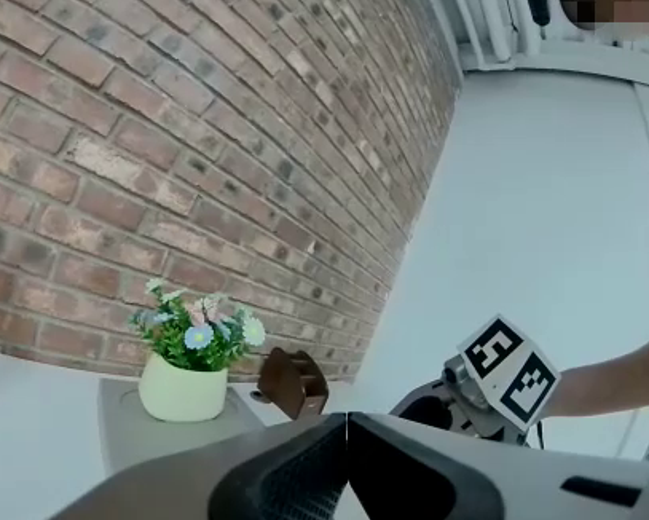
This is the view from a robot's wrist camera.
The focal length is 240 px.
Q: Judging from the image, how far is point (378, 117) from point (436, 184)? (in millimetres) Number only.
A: 523
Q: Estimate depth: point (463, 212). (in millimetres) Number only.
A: 981
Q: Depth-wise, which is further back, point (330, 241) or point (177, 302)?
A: point (330, 241)
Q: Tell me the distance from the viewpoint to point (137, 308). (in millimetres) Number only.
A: 378
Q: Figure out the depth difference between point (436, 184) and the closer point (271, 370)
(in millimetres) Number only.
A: 560
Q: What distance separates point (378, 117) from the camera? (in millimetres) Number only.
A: 756
